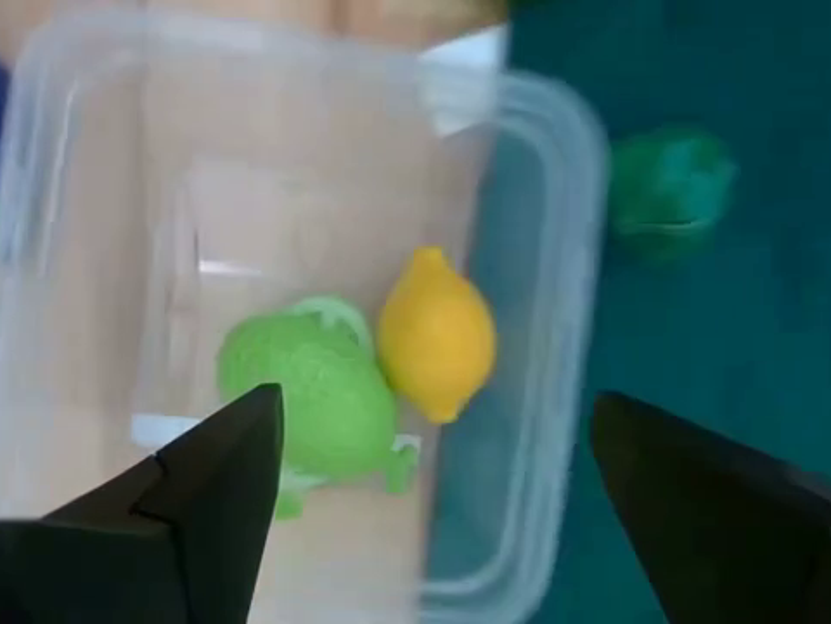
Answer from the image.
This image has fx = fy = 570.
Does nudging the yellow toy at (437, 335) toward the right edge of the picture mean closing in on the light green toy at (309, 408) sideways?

No

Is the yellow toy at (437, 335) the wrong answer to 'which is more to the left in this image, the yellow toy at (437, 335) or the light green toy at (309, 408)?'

Yes

